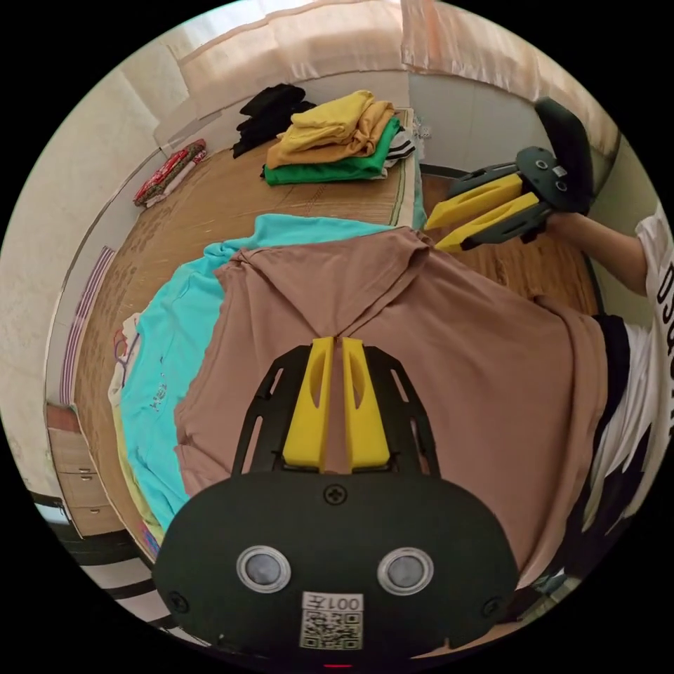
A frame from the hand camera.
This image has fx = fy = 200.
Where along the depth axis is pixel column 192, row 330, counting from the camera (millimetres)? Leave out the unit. 271
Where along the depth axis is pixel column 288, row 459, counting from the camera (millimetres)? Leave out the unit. 61
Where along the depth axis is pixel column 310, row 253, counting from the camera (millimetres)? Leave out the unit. 266
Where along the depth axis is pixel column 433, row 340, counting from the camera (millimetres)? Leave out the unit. 214
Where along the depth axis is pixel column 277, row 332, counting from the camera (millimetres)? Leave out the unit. 245
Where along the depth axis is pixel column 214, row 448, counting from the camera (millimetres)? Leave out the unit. 215
